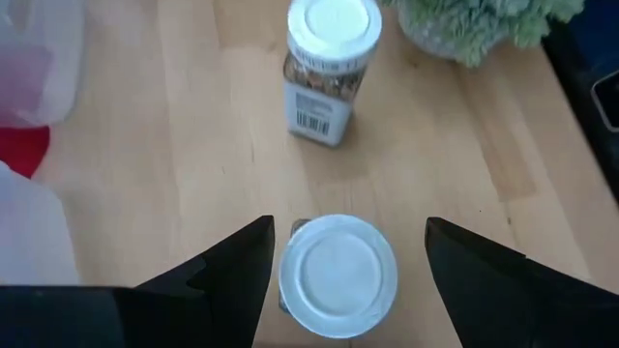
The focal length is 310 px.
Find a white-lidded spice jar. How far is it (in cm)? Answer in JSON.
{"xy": [334, 25], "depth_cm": 14.5}
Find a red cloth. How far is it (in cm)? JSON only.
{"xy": [24, 143], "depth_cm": 22.4}
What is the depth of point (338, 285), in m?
0.115
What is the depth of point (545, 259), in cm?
23.1
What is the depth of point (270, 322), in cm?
21.0
